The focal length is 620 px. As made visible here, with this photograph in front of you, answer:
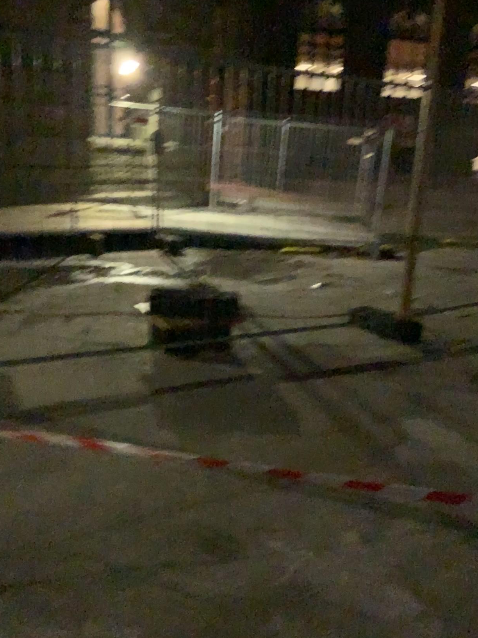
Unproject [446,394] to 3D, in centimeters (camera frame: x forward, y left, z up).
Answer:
(382, -128, -46)

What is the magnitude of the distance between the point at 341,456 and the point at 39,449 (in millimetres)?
1418

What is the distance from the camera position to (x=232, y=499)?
101 inches

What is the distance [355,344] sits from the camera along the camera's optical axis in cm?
467

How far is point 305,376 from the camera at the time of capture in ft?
13.1

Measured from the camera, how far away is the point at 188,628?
6.05ft

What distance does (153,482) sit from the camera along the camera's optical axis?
2.67 meters

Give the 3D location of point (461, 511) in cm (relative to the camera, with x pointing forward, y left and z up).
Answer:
(251, -90, -78)

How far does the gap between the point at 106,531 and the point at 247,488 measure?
0.64 m

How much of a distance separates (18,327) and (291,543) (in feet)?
10.3

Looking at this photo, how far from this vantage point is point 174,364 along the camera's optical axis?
4.08 metres

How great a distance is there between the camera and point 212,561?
84.9 inches

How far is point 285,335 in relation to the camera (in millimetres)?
4764

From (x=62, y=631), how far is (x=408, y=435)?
2.00 meters

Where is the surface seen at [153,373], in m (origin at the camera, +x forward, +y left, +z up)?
(3.91, 0.54, -0.34)

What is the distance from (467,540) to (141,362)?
2366 mm

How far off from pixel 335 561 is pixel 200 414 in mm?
1349

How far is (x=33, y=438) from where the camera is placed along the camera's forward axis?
300cm
